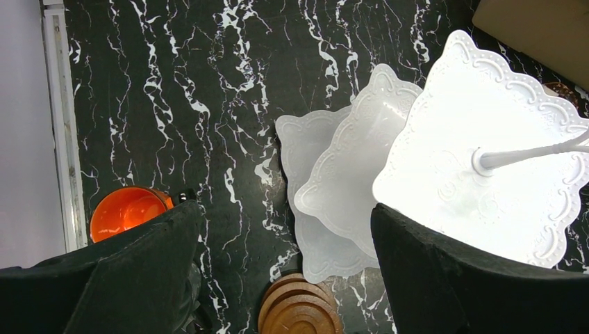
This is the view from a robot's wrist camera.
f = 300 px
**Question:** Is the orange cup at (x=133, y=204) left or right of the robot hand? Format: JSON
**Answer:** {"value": "left"}

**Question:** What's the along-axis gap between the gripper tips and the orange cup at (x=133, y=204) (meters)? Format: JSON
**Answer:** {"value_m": 0.138}

